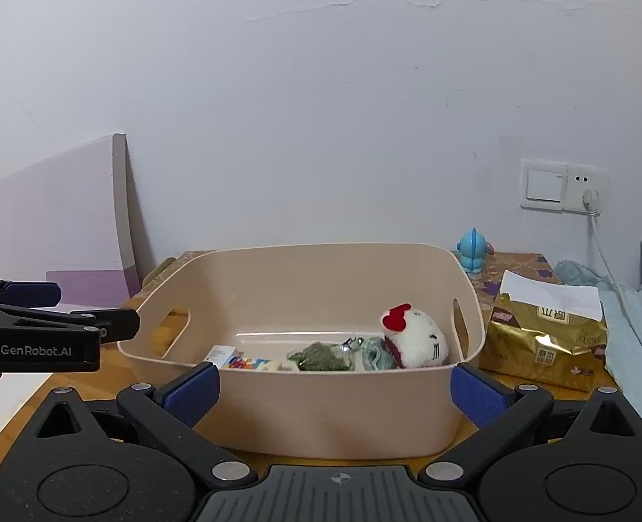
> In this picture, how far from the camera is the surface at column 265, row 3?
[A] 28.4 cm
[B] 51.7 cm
[B]
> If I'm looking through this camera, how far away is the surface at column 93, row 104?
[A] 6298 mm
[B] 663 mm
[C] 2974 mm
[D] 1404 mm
[B]
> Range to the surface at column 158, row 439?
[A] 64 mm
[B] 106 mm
[A]
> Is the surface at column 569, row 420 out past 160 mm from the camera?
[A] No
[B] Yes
[A]
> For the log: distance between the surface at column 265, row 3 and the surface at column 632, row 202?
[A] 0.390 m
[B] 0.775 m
[B]
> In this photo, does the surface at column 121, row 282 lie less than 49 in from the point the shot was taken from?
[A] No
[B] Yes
[B]
